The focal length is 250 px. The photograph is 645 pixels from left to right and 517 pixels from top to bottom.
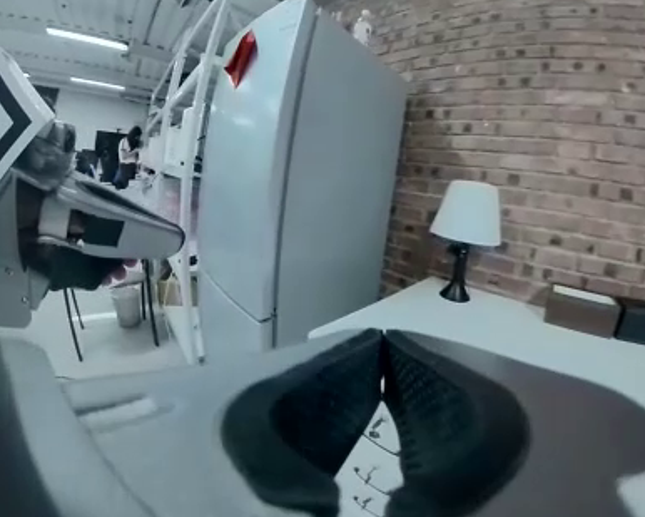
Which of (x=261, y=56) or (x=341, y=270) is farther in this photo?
(x=341, y=270)

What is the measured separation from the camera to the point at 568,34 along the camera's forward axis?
14.71 inches

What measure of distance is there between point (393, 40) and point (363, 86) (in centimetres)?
58.4

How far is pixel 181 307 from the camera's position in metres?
1.58

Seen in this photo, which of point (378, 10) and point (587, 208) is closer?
point (587, 208)

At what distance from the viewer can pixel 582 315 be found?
0.47m

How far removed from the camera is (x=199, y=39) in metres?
1.22

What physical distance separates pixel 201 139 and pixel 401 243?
3.050ft

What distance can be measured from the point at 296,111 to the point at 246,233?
13.01 inches

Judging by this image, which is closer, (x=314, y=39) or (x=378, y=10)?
(x=314, y=39)

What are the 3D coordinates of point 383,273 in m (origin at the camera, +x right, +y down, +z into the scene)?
(0.270, 0.072, 1.124)

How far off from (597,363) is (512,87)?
889 millimetres

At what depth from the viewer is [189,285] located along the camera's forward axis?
1.08m

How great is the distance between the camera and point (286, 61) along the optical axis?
0.49 meters

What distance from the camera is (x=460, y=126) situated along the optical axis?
0.76 meters

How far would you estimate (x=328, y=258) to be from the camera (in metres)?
0.80

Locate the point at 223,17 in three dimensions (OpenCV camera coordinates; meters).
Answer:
(-0.476, -0.942, 0.756)

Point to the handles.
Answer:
(373, 435)
